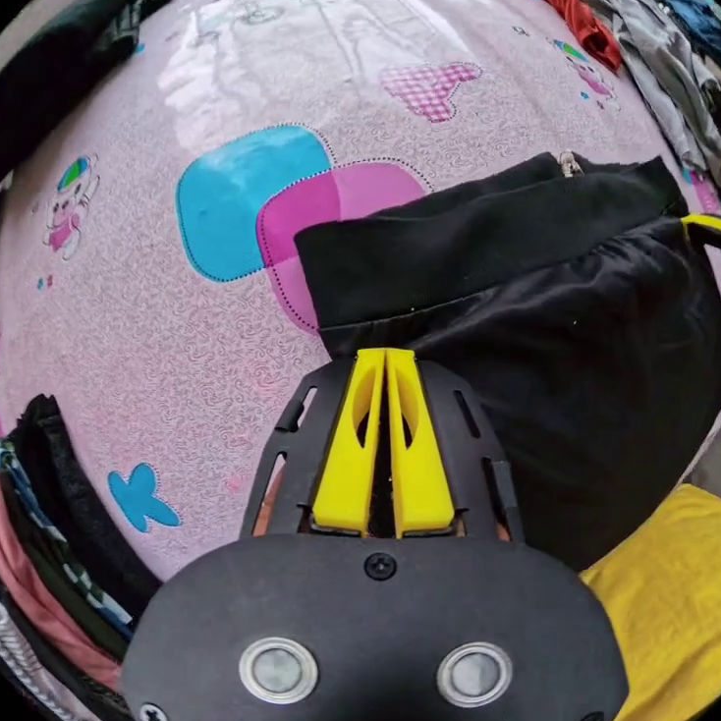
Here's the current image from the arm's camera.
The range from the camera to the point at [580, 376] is 17.4 cm.
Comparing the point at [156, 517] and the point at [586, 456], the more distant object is the point at [156, 517].
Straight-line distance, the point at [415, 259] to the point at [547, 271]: 11.4 cm.
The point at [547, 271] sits 19.1 cm from the camera.
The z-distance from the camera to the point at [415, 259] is 20.2 cm.
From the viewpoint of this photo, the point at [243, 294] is 23.0 cm away.
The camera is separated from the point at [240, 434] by 24.4 cm.
